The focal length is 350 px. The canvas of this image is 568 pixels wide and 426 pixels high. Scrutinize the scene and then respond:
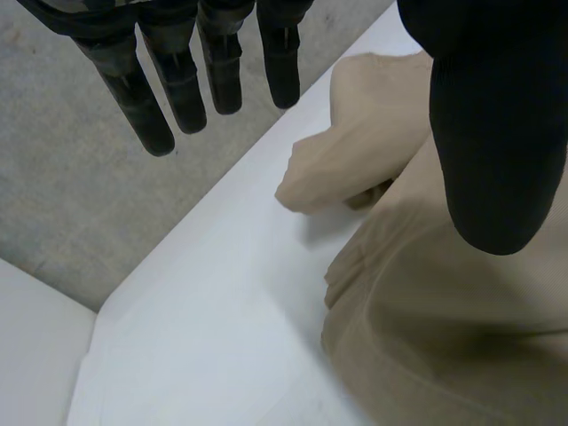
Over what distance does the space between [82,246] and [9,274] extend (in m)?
0.122

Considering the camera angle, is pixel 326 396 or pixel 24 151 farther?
pixel 24 151

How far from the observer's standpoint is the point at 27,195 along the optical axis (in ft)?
2.039

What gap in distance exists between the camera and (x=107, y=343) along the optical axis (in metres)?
0.540

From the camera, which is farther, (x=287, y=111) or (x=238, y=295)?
(x=287, y=111)

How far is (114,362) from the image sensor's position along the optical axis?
47.1 centimetres

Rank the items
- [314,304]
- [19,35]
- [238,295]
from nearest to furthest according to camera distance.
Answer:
[314,304] → [238,295] → [19,35]

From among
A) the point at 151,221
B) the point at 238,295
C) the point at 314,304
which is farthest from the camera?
the point at 151,221

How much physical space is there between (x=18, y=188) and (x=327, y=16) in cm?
68.3

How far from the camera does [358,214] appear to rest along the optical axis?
325 mm

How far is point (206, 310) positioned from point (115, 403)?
0.148 m

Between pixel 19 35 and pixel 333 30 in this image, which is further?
pixel 333 30

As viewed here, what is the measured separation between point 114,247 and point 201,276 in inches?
12.97

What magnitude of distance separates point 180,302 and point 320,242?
0.227 m

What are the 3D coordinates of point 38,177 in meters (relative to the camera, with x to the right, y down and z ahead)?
(-0.442, -0.070, 0.619)

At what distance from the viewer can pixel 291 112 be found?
28.11 inches

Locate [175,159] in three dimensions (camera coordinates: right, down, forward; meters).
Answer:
(-0.219, -0.113, 0.695)

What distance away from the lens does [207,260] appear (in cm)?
49.0

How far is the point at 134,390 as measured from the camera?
1.265ft

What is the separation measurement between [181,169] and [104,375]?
0.395 metres

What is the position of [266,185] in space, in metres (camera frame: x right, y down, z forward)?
(-0.027, -0.047, 0.528)

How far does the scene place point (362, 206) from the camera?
325 millimetres

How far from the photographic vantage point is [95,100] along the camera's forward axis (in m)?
0.618
